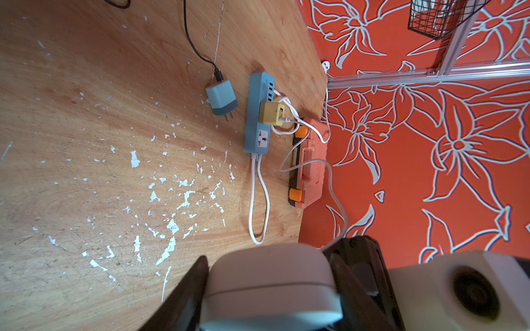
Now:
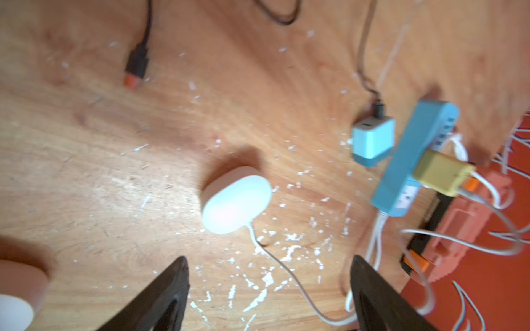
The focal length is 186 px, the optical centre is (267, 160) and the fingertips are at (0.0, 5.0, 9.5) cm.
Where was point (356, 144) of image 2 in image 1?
[211, 100]
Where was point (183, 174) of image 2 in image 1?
[48, 122]
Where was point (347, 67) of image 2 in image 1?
[185, 46]
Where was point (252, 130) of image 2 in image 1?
[114, 86]
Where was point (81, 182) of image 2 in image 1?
out of view
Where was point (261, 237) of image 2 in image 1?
[153, 185]
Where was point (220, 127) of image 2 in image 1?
[80, 81]
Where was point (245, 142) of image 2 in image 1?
[110, 96]
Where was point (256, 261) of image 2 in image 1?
[155, 208]
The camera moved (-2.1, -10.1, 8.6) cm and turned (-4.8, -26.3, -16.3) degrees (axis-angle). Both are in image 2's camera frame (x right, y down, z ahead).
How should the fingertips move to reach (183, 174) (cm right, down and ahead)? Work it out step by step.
Same point in image 1: (48, 122)
Lens distortion: small
Corrected for the turn = (48, 122) rotated by (4.8, 26.3, 16.3) degrees = (197, 85)
Shift in y = 85 - 174 = -89 px
Pixels from centre = 85 - 160 = -75 px
Depth = (focal length · move down - pixels from centre · move ahead) / shift = (186 · (-10.1) - (-75) · 8.6) / (-89) = (-1878.6 - (-645)) / (-89) = -1233.6 / (-89) = 13.9 cm
Right of the camera = (x - centre x) · depth / focal length = (183 - 267) · 13.9 / 186 = -6.3 cm
Down from the camera = (y - centre y) · depth / focal length = (174 - 160) · 13.9 / 186 = 1.0 cm
From the fingertips = (right, down, depth) - fingertips = (-6.3, 1.0, 13.9) - (0.0, 5.0, 9.5) = (-6.3, -4.0, 4.4) cm
Between the fingers? no
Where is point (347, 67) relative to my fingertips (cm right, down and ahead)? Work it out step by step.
Same point in image 1: (185, 46)
Lens distortion: small, but non-square pixels can throw off triangulation
Depth by eye ≈ 18.1 cm
Right of the camera ≈ 7.7 cm
Down from the camera ≈ -8.4 cm
From the fingertips = (right, down, depth) - fingertips = (7.7, -8.4, 18.1) - (0.0, 5.0, 9.5) = (7.7, -13.4, 8.6) cm
Between the fingers? no
